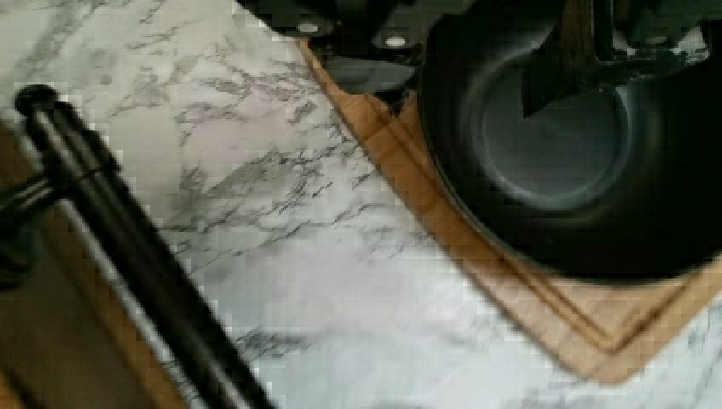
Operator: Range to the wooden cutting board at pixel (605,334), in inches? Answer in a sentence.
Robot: The camera depth at the wooden cutting board at pixel (605,334) is 11.1 in.
